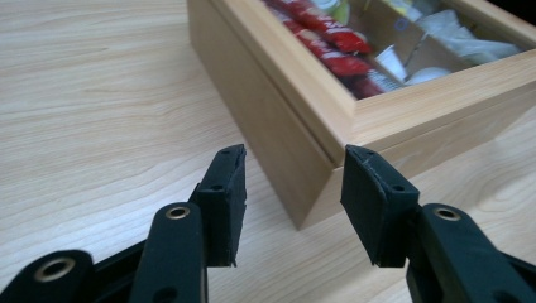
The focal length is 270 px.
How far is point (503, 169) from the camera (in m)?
0.24
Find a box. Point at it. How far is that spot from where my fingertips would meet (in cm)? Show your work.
Where the fingertips would meet: at (293, 167), depth ≈ 11.2 cm
Box: at (300, 116), depth ≈ 13.7 cm
Forward = object depth - fingertip depth = 13.7 - 11.2 = 2.5 cm
Right of the fingertips ≈ 0.6 cm
Down from the fingertips ≈ -2.4 cm
Distance = sqrt(forward^2 + right^2 + down^2) = sqrt(2.5^2 + 0.6^2 + (-2.4)^2) = 3.5 cm
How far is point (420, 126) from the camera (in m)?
0.13
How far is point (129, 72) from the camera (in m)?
0.25
